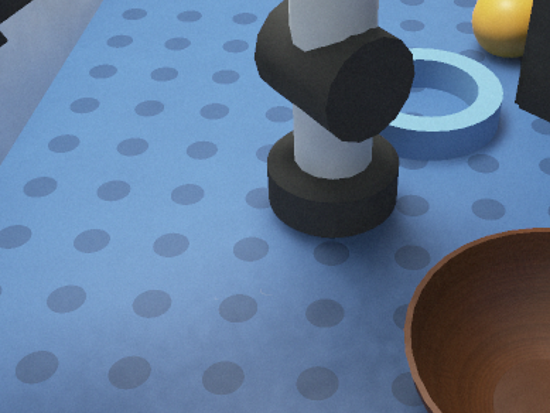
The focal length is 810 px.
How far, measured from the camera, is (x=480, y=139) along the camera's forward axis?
1.791 feet

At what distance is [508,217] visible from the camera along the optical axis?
0.497 metres

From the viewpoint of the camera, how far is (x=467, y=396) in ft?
1.267

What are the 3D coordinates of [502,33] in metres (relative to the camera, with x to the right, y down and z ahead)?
(0.173, -0.132, 0.612)

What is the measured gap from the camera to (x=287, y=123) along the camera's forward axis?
584mm

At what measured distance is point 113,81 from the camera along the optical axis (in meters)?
0.636

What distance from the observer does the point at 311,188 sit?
470 millimetres

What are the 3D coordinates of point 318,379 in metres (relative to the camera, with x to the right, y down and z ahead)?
(0.022, 0.088, 0.408)

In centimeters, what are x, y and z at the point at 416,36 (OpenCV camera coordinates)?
(11.8, -14.2, 67.6)

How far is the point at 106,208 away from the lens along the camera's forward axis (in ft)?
1.704

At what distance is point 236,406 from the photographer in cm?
39.8

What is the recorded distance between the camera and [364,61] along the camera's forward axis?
1.371 ft
